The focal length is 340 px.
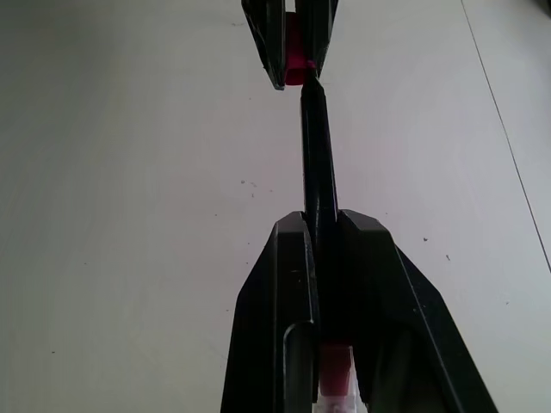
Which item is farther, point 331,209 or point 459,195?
point 459,195

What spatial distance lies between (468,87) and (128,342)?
0.35 metres

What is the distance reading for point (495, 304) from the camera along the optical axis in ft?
0.79

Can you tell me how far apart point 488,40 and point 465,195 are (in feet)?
0.66

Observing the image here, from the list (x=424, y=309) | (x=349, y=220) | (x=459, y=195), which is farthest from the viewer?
(x=459, y=195)

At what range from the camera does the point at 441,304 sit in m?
0.06

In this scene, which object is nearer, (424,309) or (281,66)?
(424,309)

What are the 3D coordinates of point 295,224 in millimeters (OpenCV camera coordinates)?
(6, 5, 86)

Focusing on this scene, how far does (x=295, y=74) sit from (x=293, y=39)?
0.01 meters

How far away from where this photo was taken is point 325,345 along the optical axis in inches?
2.98

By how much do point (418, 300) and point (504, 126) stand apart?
315 mm

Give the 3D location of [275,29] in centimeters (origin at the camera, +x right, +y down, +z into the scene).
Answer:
(0.2, -5.6, 10.7)

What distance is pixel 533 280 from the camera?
26.1 cm

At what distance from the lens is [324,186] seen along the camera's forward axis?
96 millimetres

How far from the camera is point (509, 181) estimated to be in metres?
0.29

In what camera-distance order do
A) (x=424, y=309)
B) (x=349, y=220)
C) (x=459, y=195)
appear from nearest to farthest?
1. (x=424, y=309)
2. (x=349, y=220)
3. (x=459, y=195)

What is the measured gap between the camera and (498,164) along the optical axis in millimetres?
294

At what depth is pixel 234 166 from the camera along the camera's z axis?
230mm

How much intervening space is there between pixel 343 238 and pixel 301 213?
0.02m

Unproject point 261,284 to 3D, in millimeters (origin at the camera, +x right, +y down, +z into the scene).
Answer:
(-2, 15, 66)

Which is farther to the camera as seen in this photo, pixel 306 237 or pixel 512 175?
pixel 512 175

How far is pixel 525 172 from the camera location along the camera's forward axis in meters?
0.29

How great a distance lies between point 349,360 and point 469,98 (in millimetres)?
318
